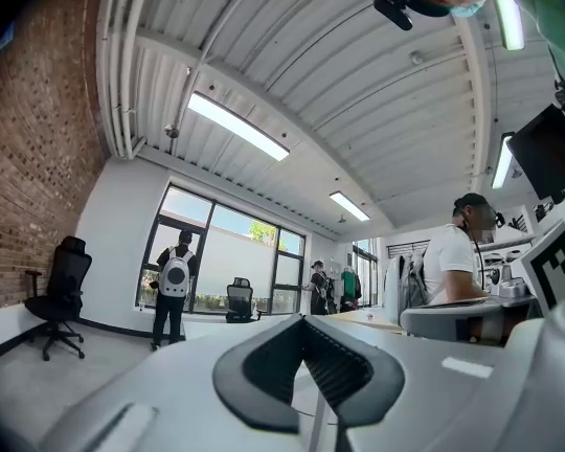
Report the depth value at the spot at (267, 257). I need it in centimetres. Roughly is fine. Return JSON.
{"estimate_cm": 358}

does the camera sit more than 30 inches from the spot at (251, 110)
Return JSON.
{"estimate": true}

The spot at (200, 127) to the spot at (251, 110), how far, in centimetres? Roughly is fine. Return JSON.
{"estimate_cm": 78}

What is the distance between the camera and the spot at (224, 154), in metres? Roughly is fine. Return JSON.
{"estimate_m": 2.32}

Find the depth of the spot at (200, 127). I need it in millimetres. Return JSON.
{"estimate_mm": 1851}

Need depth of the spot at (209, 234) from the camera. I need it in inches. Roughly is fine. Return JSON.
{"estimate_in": 114}

